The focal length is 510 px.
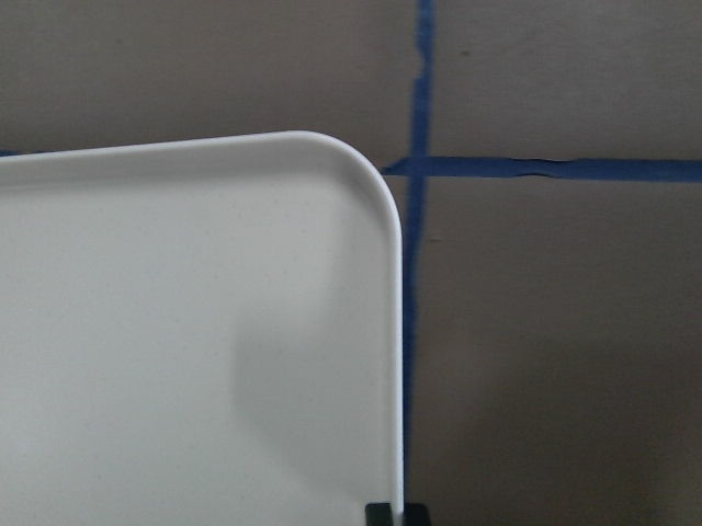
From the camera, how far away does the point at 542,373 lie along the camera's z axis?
0.236 meters

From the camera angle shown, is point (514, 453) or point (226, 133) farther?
point (226, 133)

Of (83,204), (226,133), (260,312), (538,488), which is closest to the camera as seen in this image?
(260,312)

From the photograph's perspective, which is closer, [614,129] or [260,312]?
[260,312]

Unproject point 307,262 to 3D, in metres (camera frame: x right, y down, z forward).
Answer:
(-0.017, 0.000, 0.189)

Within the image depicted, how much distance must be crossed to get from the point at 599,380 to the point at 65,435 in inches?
9.16

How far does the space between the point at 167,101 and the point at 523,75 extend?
0.664 ft

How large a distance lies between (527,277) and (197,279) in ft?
0.485

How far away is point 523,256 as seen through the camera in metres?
0.239

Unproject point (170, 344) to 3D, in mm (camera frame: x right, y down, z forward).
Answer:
(-72, 33, 202)

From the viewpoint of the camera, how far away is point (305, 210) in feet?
0.623

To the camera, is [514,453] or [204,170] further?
[514,453]

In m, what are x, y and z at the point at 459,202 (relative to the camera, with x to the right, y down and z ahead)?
(0.053, -0.029, 0.250)

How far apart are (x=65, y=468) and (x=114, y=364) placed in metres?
0.050

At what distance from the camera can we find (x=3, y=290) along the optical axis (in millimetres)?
219

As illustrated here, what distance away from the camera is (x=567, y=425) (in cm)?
23.1

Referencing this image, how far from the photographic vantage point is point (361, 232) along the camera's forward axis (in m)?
0.186

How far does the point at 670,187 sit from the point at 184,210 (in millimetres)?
208

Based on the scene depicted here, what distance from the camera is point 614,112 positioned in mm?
231

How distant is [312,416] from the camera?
18.6cm

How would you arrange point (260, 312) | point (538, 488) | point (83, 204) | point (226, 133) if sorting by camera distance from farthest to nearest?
point (226, 133) > point (538, 488) > point (83, 204) > point (260, 312)

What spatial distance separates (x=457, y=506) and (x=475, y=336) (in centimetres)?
8.2

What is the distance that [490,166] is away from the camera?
0.246 m
